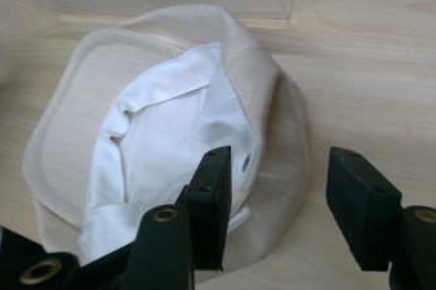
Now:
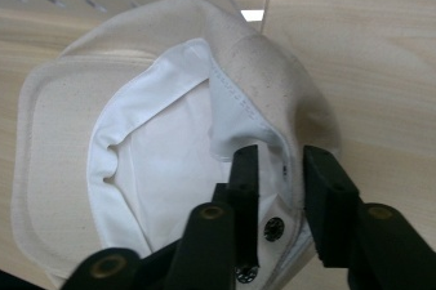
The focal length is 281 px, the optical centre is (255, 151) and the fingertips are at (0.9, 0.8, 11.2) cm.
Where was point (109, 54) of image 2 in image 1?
[152, 36]
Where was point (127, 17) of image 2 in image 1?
[172, 11]
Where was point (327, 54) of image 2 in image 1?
[351, 23]
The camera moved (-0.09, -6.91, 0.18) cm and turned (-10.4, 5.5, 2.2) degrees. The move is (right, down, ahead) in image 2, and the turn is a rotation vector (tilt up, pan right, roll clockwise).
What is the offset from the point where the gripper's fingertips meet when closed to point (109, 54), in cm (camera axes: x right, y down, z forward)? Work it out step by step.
Same point in image 1: (152, 36)
Lens distortion: small
Corrected for the turn = (152, 36) rotated by (10.4, -5.5, -2.2) degrees = (102, -31)
Disparity in y = -31 - 54 = -85 px
Pixels from centre = -31 - 151 = -182 px
Depth = (focal length * move down - pixels from centre * move ahead) / disparity = (281 * (-6.91) - (-182) * 0.18) / (-85) = (-1941.71 - (-32.76)) / (-85) = -1908.95 / (-85) = 22.5 cm
Right of the camera = (x - centre x) * depth / focal length = (109 - 255) * 22.5 / 281 = -11.7 cm
Down from the camera = (y - centre y) * depth / focal length = (54 - 151) * 22.5 / 281 = -7.8 cm
From the fingertips = (right, down, depth) - fingertips = (-11.7, -7.8, 22.5) - (0.9, 0.8, 11.2) = (-12.6, -8.6, 11.3) cm
Between the fingers? no
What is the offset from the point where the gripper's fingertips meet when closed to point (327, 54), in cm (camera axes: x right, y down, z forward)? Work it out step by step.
Same point in image 1: (351, 23)
Lens distortion: small
Corrected for the turn = (351, 23) rotated by (10.4, -5.5, -2.2) degrees = (324, -44)
Disparity in y = -44 - 54 = -98 px
Pixels from centre = -44 - 151 = -195 px
Depth = (focal length * move down - pixels from centre * move ahead) / disparity = (281 * (-6.91) - (-195) * 0.18) / (-98) = (-1941.71 - (-35.1)) / (-98) = -1906.61 / (-98) = 19.5 cm
Right of the camera = (x - centre x) * depth / focal length = (327 - 255) * 19.5 / 281 = 5.0 cm
Down from the camera = (y - centre y) * depth / focal length = (54 - 151) * 19.5 / 281 = -6.7 cm
From the fingertips = (right, down, depth) - fingertips = (5.0, -6.7, 19.5) - (0.9, 0.8, 11.2) = (4.1, -7.5, 8.3) cm
Between the fingers? no
